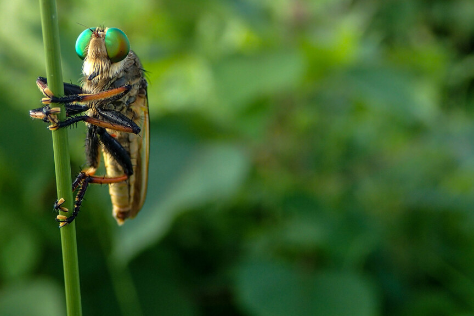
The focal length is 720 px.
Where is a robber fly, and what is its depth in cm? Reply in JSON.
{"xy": [107, 120], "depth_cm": 8.5}
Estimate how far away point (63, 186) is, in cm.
5.9
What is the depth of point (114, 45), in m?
0.081
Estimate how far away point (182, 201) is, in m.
0.124
